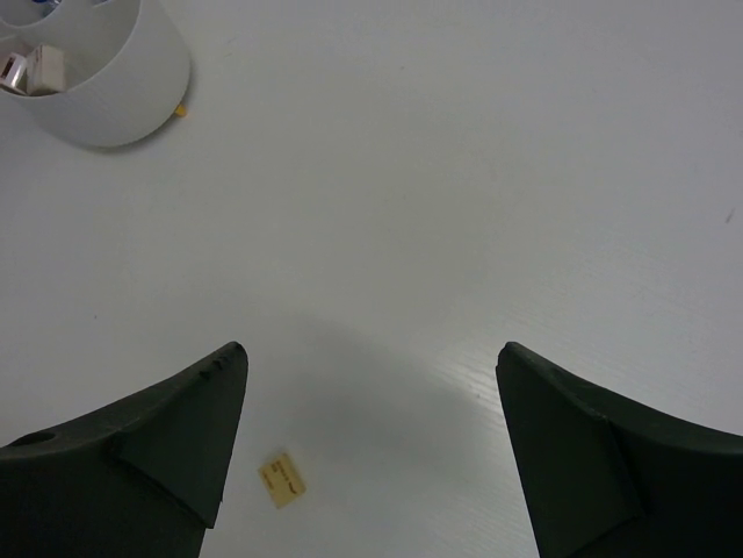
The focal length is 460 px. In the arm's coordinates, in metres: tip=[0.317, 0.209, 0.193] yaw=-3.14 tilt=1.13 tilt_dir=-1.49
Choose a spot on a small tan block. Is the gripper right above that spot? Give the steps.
Small tan block: pixel (280, 476)
Where the gripper would land: (417, 388)
Offset right in the picture ≈ -0.100 m
Offset up in the picture ≈ -0.061 m
Picture right, in the arm's axes = (cos(yaw), sin(yaw)) = (cos(-3.14), sin(-3.14)) = (-1.000, -0.002)
Picture up, in the arm's axes = (-sin(yaw), cos(yaw)) = (0.002, -1.000)
Move = offset right · picture right + offset up · picture up = -0.100 · (-1.000, -0.002) + (-0.061) · (0.002, -1.000) = (0.100, 0.061) m
Target = tip + move = (0.317, 0.209) + (0.100, 0.061) = (0.417, 0.270) m
Distance to move = √(0.100² + 0.061²) = 0.117 m
Lined up (within 0.02 m)? 0.117 ≥ 0.02, so no
